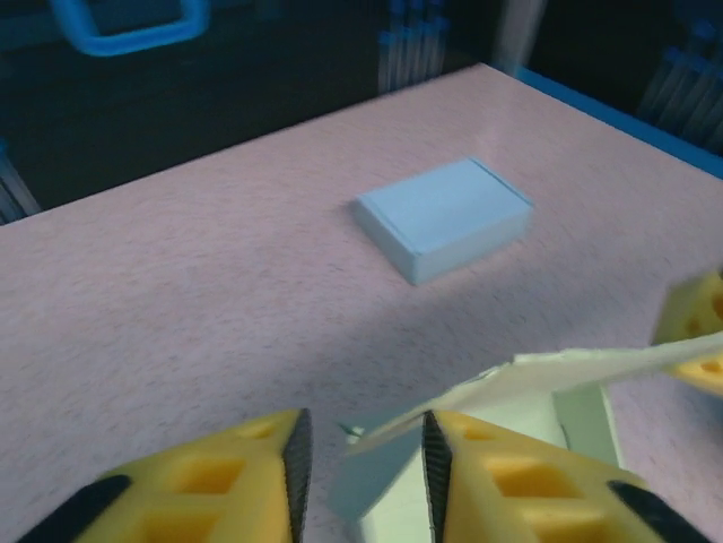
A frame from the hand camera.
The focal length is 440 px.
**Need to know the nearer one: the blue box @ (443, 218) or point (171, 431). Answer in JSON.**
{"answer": "point (171, 431)"}

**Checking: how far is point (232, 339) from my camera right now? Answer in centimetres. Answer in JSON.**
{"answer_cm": 38.5}

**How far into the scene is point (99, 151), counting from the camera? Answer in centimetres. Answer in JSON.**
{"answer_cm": 49.1}

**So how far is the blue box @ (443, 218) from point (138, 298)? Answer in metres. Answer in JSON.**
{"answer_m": 0.302}

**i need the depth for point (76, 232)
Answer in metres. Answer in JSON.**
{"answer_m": 0.470}

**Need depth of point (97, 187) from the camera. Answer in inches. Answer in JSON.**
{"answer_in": 20.2}

